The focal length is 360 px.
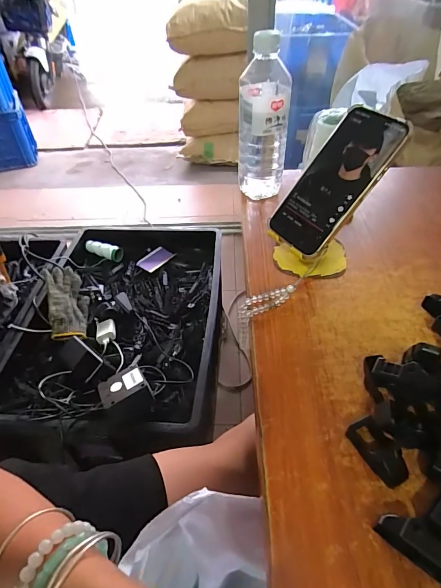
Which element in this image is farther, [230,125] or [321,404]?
[230,125]

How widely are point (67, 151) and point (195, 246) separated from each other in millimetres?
1718

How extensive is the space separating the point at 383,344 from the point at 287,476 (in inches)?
6.69

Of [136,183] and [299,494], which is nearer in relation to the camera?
[299,494]

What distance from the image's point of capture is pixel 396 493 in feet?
0.88

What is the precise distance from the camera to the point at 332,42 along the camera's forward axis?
1633 millimetres

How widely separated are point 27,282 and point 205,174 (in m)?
1.31

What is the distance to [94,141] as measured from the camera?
7.830 ft

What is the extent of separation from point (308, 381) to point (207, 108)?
1859 millimetres

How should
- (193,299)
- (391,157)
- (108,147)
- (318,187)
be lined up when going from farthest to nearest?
(108,147) → (193,299) → (318,187) → (391,157)

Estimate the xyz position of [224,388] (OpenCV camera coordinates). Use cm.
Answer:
(1.1, 26.2, 100.1)

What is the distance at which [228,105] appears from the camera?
6.070 feet

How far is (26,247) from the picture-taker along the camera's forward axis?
94.5cm

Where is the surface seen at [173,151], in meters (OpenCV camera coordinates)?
(-0.294, -0.902, 2.277)

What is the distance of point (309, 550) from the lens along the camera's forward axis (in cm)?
24.4

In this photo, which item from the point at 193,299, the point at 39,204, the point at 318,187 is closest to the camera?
the point at 318,187

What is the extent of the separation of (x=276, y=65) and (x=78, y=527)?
0.52m

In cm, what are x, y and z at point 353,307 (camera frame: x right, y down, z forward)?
(14.9, 1.5, 40.4)

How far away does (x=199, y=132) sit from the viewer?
6.368 feet

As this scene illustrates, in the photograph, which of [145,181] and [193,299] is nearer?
[193,299]

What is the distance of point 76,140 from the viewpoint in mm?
2510

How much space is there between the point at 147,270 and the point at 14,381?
41.2cm

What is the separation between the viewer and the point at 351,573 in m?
0.23
